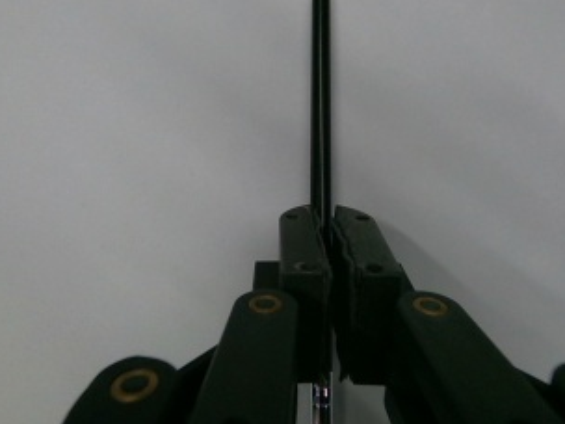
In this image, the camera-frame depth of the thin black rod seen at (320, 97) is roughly 12 cm.
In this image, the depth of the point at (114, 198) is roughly 12 cm.
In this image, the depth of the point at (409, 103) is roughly 12 cm.
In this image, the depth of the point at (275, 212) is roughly 11 cm.
